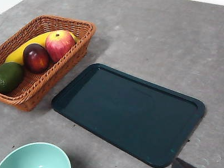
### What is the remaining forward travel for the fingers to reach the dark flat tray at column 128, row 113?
Approx. 33.7 centimetres

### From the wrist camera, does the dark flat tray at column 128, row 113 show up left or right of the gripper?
Right

